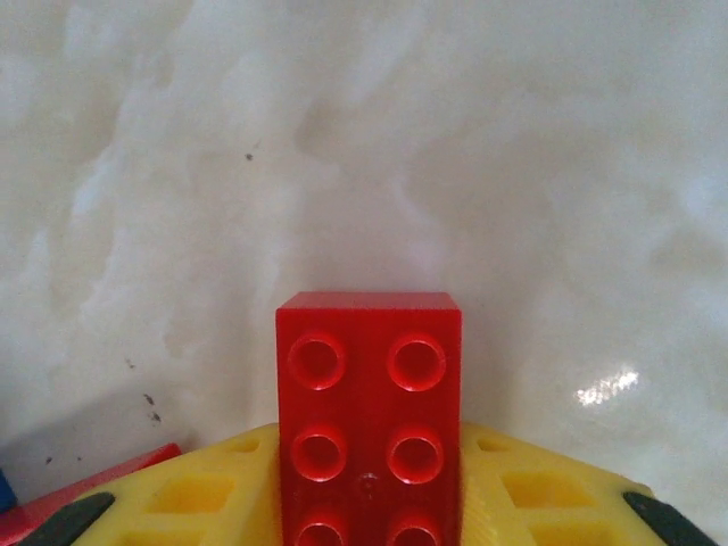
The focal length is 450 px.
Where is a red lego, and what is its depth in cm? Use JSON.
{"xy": [370, 358], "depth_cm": 7.7}
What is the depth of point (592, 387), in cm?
9.4
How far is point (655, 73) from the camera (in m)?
0.09
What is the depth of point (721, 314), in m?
0.09
